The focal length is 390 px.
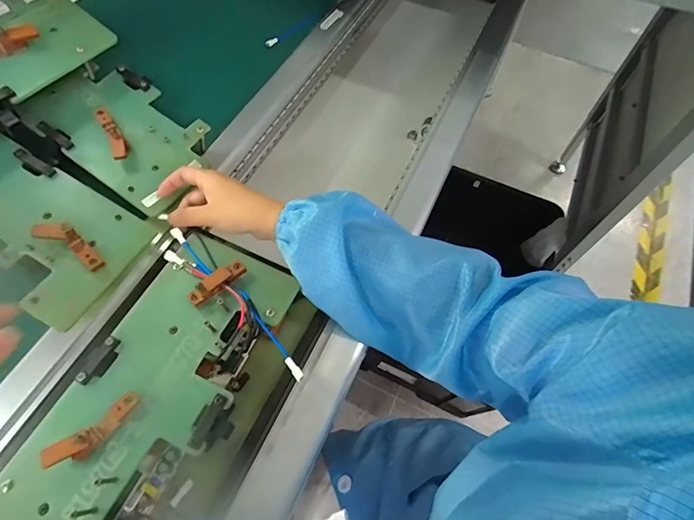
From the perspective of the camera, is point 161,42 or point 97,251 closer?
point 97,251

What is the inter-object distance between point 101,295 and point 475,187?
104.6 cm

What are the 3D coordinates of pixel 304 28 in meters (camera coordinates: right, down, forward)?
(-0.070, -0.386, 0.649)

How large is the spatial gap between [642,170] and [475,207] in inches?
18.26

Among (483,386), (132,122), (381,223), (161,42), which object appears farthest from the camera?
(161,42)

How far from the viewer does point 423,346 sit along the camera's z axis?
0.391 meters

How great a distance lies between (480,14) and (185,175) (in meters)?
0.703

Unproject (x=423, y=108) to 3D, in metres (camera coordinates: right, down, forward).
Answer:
(0.181, -0.356, 0.914)

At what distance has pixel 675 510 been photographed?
0.557ft

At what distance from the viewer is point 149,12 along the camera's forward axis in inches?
23.08

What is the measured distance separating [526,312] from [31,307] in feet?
1.462

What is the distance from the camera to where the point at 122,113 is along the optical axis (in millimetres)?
469

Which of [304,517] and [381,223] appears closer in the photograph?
[381,223]

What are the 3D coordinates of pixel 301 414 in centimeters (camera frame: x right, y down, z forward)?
(-4.4, 15.0, 37.7)

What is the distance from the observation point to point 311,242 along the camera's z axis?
1.201 ft

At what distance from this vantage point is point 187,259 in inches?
15.63

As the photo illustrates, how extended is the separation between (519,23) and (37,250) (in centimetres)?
184.2

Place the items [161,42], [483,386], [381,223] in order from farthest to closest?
[161,42], [381,223], [483,386]

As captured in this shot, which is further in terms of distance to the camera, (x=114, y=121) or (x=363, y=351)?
(x=114, y=121)

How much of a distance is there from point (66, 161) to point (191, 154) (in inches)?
5.20

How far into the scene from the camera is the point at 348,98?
0.737 meters

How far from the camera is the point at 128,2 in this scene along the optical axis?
582 millimetres

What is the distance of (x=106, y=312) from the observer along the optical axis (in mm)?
399
